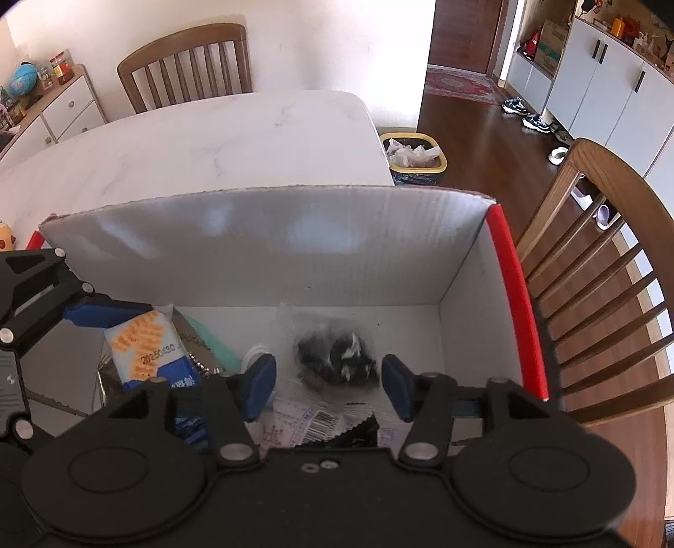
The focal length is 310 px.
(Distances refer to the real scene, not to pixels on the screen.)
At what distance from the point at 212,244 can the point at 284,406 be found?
3.81 inches

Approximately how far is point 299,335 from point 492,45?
305.2cm

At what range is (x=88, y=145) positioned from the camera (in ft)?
1.24

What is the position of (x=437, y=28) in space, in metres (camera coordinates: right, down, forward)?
(0.882, -2.117, 1.796)

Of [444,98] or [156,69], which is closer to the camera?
[156,69]

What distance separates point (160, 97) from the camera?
0.84 metres

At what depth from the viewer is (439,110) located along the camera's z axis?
1.75 m

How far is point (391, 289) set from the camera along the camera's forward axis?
0.20 meters

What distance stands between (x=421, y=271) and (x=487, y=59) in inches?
119.08

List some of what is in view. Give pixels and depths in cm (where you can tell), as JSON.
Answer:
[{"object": "bin", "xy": [415, 158], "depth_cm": 103.9}, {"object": "wooden chair", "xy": [611, 269]}, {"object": "white marble table", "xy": [202, 143], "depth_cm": 33.7}]

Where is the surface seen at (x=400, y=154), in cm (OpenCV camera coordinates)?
(25.9, -48.6, 105.1)

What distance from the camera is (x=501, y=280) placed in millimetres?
120

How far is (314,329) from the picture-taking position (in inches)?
8.34

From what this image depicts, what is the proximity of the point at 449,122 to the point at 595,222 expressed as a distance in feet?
3.55

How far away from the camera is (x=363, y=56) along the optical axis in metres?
0.85

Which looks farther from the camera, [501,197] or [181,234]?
[501,197]

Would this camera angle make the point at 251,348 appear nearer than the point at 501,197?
Yes

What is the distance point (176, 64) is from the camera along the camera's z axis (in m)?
0.77
